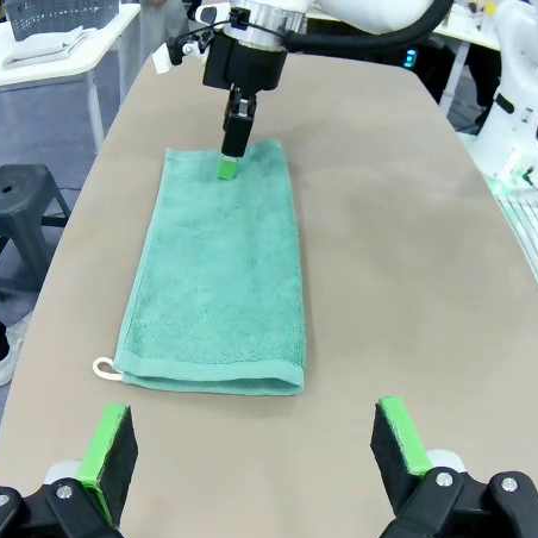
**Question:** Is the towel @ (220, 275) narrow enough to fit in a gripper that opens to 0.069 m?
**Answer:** no

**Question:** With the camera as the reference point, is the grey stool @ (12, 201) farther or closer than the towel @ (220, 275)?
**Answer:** farther

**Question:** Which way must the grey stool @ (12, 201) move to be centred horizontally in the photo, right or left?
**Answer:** right

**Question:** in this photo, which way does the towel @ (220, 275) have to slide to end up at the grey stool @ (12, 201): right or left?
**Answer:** left

